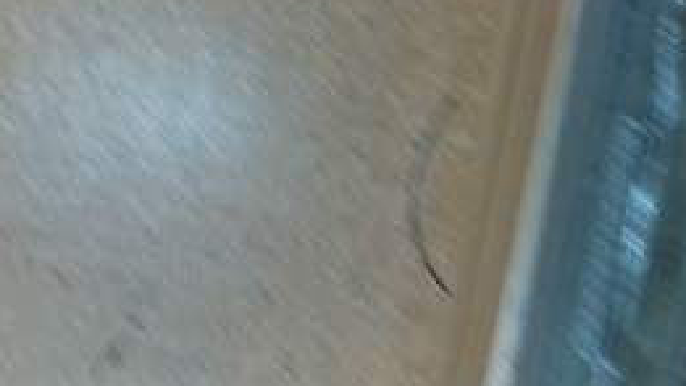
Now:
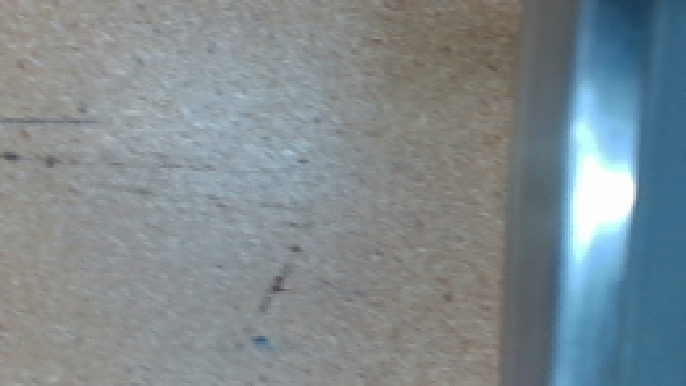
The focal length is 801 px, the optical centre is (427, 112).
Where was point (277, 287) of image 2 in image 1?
[110, 354]
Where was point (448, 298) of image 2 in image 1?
[288, 367]
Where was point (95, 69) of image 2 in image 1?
out of view
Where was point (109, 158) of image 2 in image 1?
out of view
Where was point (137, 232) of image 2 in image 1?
out of view
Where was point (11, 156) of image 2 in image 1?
out of view
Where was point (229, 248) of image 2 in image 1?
[66, 315]
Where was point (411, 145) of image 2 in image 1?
[262, 223]
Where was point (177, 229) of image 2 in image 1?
[11, 295]
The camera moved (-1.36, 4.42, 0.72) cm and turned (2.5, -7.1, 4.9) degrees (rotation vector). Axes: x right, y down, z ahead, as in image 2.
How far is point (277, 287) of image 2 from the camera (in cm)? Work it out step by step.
Match in image 1: (110, 354)
Lens distortion: small
Corrected for the turn = (110, 354) rotated by (-2.5, 7.1, -4.9) degrees = (239, 404)
Shift in y = 404 − 287 = 117 px
Pixels from centre = 404 − 112 = 292 px
Depth = (focal length × move down − pixels from centre × move ahead) / shift = (801 × 4.42 − 292 × 0.72) / 117 = (3540.42 − 210.24) / 117 = 3330.18 / 117 = 28.5 cm
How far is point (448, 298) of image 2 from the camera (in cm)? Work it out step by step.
Match in image 1: (288, 367)
Lens distortion: small
Corrected for the turn = (288, 367) rotated by (-2.5, 7.1, -4.9) degrees = (411, 410)
Shift in y = 410 − 298 = 112 px
Pixels from centre = 410 − 112 = 298 px
Depth = (focal length × move down − pixels from centre × move ahead) / shift = (801 × 4.42 − 298 × 0.72) / 112 = (3540.42 − 214.56) / 112 = 3325.86 / 112 = 29.7 cm
